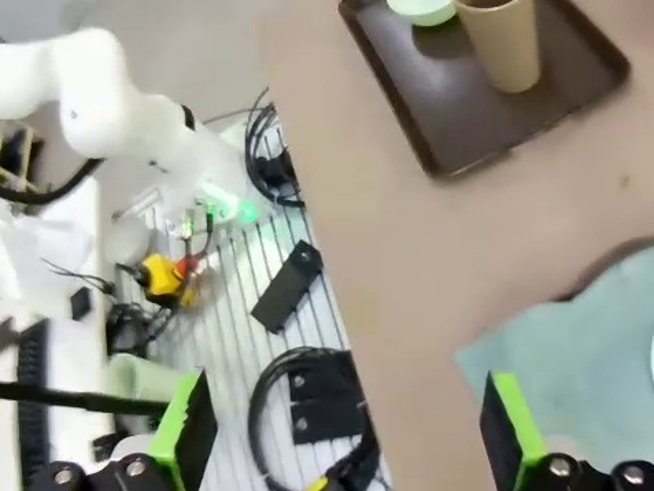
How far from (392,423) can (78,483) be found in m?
0.46

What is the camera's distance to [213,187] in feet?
2.75

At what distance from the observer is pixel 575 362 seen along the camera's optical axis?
0.42 metres

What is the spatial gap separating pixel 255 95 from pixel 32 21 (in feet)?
8.56

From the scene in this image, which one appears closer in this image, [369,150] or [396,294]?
[396,294]

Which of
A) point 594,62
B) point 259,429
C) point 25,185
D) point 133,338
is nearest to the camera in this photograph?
point 594,62

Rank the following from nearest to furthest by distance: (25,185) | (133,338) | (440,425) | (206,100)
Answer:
(440,425) → (133,338) → (206,100) → (25,185)

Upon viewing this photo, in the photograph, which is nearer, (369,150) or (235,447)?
(369,150)

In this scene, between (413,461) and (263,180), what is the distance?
54.7 cm

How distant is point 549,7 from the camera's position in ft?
1.90

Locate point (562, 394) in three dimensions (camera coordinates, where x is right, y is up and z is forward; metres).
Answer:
(0.221, -0.140, 0.417)

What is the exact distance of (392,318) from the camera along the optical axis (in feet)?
1.79

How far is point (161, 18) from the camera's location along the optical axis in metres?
2.83

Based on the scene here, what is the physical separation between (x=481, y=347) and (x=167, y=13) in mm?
3052

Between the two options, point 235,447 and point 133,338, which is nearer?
point 235,447

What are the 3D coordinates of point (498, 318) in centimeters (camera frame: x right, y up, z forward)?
(17.7, -7.6, 48.9)

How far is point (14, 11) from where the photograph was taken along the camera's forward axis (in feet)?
10.09

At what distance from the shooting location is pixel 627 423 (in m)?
0.38

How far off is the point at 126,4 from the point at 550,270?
368.9 cm

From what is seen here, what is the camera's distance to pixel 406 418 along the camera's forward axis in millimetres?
497

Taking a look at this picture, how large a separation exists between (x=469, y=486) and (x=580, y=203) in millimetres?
317

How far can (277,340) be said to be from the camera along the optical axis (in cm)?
77.1

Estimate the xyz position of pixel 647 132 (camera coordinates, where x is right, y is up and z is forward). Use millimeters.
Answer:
(361, 129, 470)
